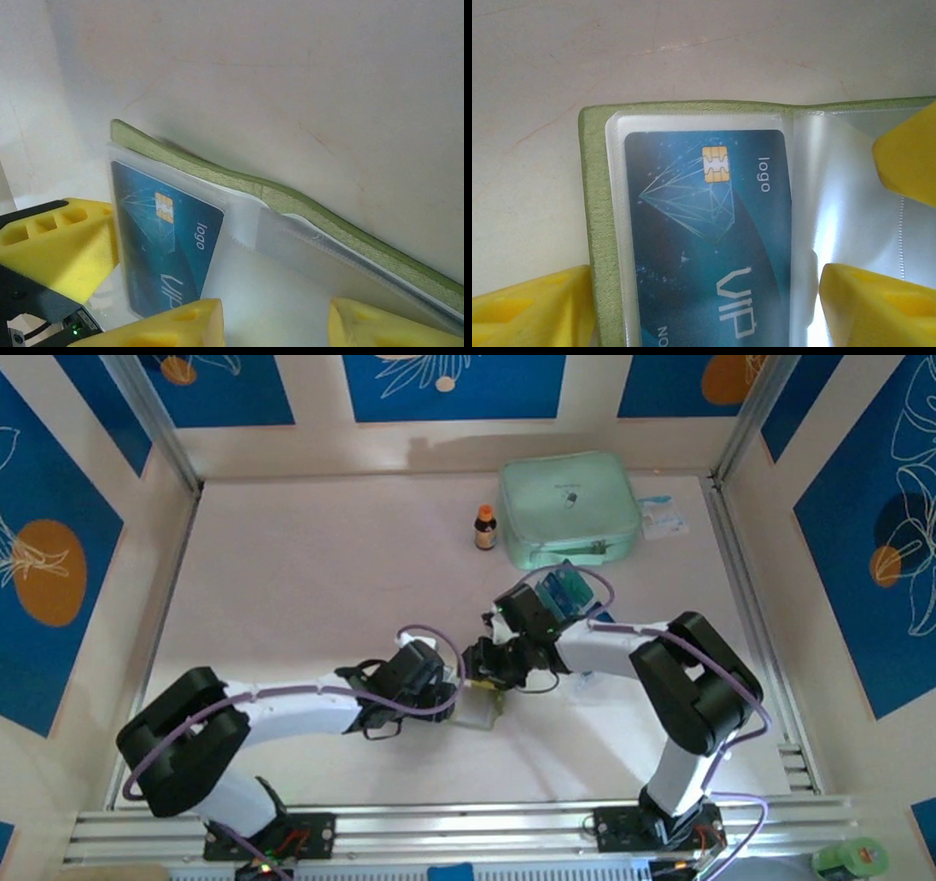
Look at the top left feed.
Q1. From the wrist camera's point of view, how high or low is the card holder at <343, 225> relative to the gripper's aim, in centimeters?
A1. Up: 2.3 centimeters

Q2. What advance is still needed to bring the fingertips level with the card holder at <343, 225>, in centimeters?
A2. 1.0 centimeters

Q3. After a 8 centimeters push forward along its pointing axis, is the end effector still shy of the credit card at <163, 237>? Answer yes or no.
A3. No

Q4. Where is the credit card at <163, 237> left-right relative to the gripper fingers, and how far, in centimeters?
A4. Left: 4.4 centimeters

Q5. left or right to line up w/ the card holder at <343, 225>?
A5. Right

